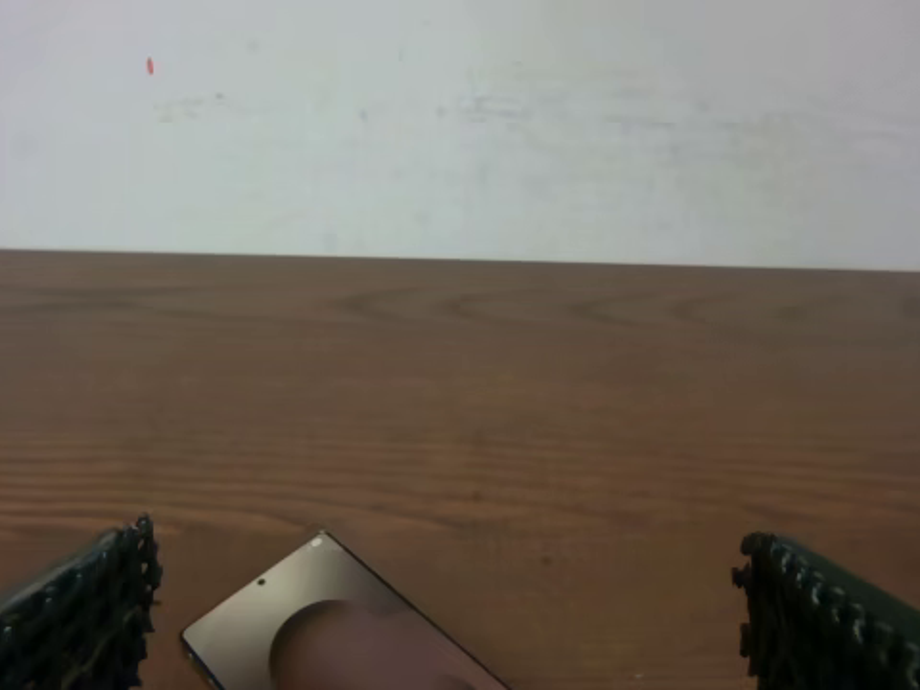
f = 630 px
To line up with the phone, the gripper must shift left.
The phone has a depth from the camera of 254 mm.
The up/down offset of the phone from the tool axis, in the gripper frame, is 144 mm down.
